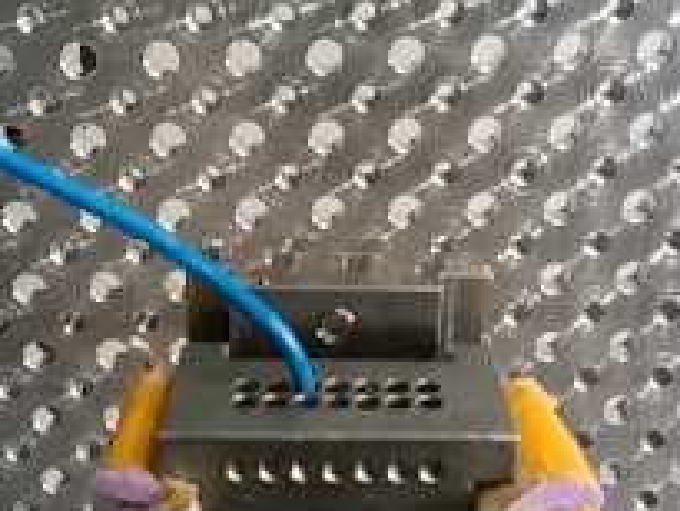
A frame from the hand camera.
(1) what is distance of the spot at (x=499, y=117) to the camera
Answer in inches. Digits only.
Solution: 10
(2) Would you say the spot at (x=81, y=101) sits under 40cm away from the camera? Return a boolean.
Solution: True
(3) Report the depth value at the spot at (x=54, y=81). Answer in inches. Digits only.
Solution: 10
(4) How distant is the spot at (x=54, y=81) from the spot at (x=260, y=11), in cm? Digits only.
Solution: 5
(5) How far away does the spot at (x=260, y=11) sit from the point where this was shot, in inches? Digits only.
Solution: 9
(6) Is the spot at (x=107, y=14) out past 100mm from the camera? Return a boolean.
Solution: True
